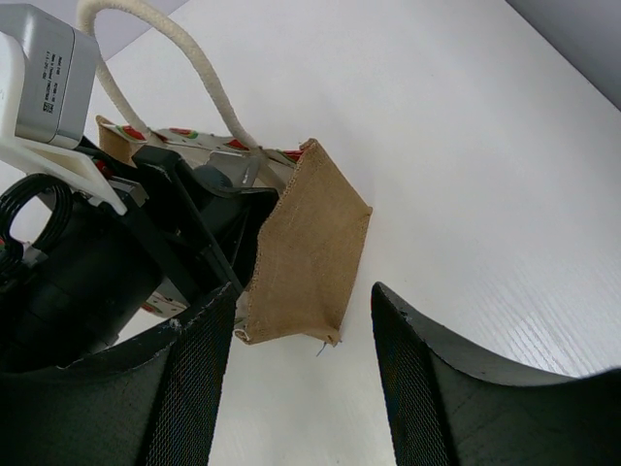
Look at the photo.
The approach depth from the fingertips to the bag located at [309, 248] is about 9.5 cm.
